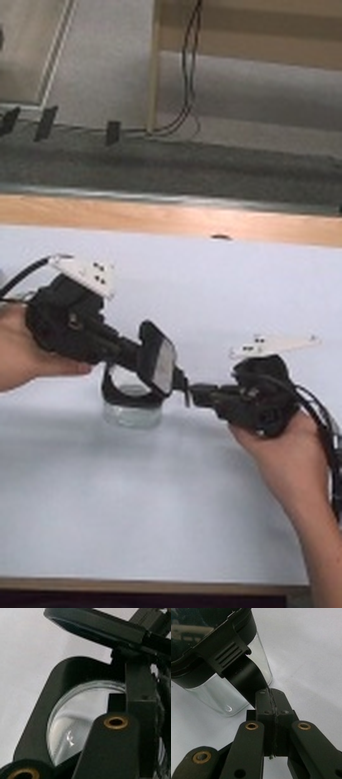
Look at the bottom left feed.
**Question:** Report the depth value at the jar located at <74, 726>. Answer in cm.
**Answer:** roughly 13 centimetres

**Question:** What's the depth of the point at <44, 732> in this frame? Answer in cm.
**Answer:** roughly 12 centimetres

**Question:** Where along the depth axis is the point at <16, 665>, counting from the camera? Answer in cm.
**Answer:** roughly 24 centimetres

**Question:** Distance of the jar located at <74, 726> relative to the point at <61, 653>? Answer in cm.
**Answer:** roughly 13 centimetres

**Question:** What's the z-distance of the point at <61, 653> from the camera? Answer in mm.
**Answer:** roughly 248 millimetres

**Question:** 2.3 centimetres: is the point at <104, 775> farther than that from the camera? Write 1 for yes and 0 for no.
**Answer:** 1

